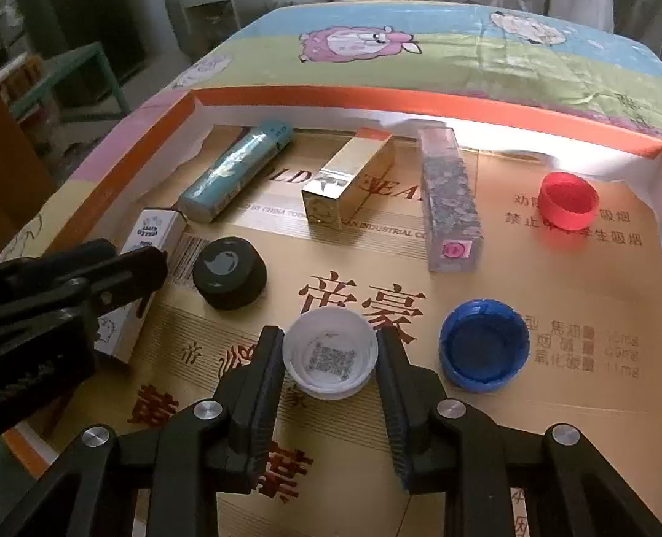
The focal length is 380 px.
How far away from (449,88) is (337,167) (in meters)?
0.137

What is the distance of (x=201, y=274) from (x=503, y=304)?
0.114m

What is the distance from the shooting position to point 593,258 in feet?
0.455

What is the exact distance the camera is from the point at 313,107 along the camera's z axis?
0.207m

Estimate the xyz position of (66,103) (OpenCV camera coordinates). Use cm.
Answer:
(-172.6, -103.0, 184.2)

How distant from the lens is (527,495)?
0.068 meters

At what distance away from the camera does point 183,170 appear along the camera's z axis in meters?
0.220

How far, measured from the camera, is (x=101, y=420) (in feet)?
0.426

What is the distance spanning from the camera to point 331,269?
6.10 inches

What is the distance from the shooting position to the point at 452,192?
0.477 feet

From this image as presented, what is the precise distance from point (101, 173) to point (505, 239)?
10.51 inches

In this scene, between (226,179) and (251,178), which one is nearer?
(226,179)

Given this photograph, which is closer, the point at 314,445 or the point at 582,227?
the point at 314,445

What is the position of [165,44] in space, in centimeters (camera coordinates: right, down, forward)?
(-118.9, -156.5, 216.0)

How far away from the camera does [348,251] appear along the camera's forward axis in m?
0.159

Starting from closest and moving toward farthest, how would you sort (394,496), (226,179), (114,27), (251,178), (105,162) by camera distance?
(394,496) → (226,179) → (251,178) → (105,162) → (114,27)

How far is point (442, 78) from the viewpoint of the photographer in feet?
0.820

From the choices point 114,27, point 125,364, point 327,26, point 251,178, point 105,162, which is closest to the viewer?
point 125,364

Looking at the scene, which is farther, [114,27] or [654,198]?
[114,27]

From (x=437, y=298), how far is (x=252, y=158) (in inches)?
4.76

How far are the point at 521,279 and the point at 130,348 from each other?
164 mm

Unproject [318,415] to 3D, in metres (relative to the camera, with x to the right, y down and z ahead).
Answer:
(-0.004, 0.050, 0.123)

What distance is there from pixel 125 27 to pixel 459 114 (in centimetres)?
278.5
